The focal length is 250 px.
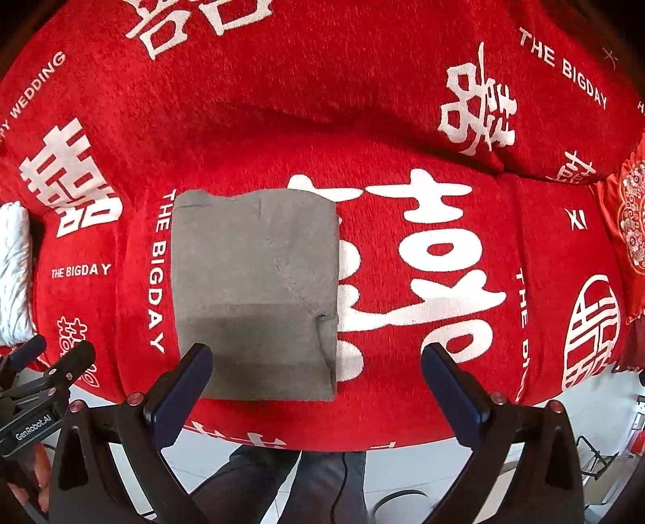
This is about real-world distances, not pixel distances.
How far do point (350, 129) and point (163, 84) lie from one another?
11.89 inches

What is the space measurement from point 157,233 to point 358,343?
0.392 meters

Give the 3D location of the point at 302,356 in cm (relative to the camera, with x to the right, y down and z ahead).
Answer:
(-1.6, 9.6, 27.8)

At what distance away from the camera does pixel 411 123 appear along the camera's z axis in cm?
30.1

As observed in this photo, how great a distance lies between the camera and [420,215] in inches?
13.57

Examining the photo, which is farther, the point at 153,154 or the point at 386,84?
the point at 153,154

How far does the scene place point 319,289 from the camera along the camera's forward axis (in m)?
0.284

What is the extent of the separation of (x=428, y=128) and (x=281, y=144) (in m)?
0.238

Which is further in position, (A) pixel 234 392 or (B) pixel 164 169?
(B) pixel 164 169

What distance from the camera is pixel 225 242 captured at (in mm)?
312

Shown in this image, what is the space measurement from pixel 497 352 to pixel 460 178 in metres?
0.292

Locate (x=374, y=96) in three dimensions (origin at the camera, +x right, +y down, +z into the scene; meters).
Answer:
(0.080, -0.242, 0.273)

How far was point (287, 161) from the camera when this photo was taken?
0.387 m

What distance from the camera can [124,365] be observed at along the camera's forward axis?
358mm

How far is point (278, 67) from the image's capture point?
9.36 inches

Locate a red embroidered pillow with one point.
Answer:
[629,225]

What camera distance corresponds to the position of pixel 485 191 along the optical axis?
0.350 meters
